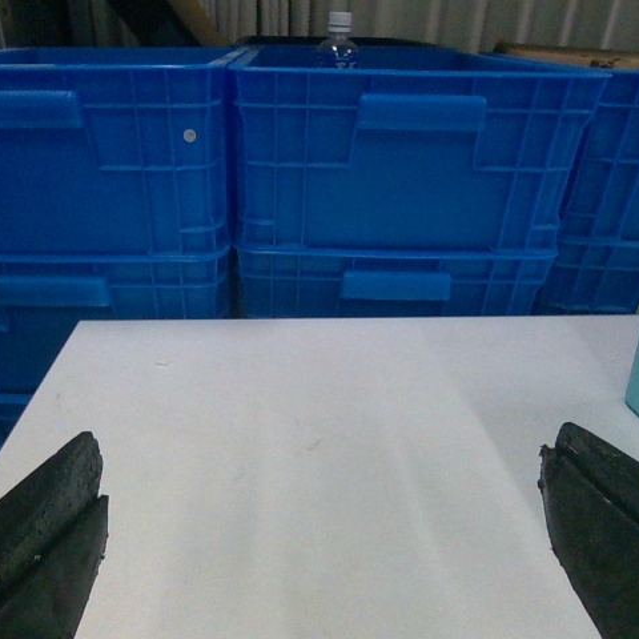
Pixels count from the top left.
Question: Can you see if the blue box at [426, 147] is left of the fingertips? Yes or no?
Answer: No

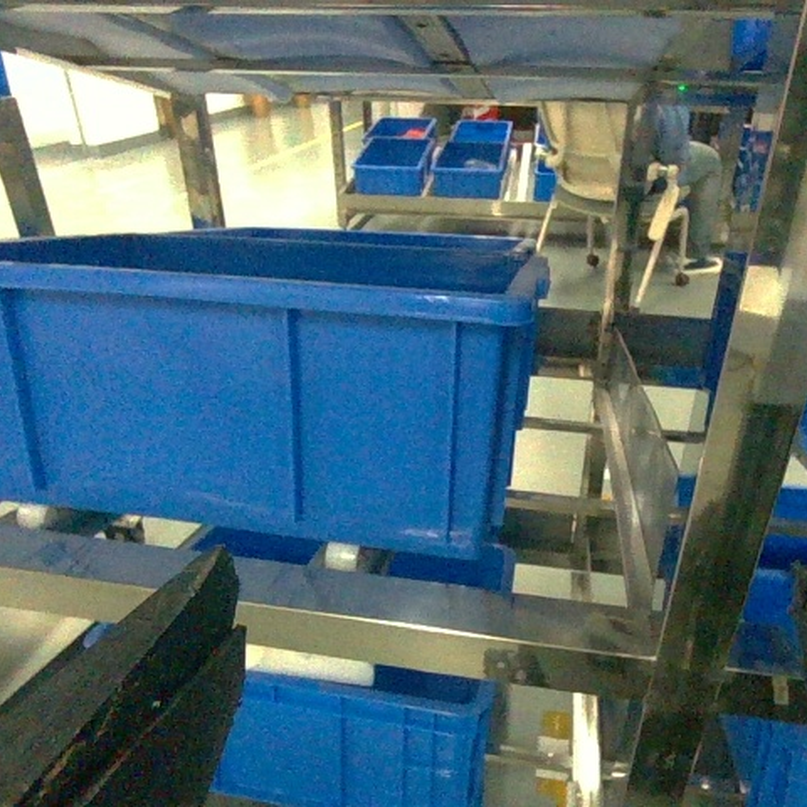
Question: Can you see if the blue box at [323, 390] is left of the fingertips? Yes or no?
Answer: Yes

